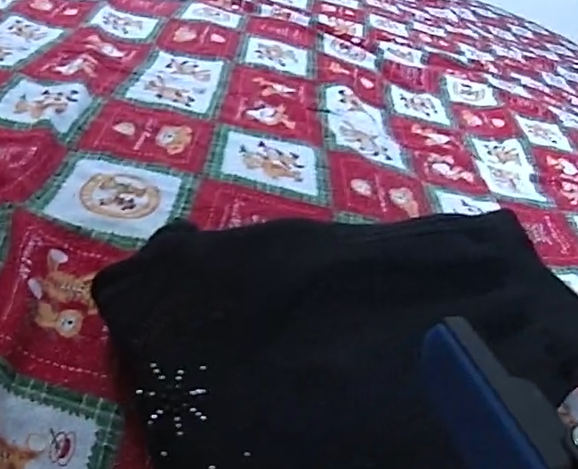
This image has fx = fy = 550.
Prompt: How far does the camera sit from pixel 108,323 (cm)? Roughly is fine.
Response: Around 23 centimeters.

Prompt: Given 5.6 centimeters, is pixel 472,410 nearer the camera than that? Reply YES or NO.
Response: NO

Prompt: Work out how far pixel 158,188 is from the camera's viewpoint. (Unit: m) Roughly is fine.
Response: Pixel 158,188 sits about 0.36 meters away.

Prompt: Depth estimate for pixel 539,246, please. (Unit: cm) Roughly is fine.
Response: I'd say 46 centimeters.

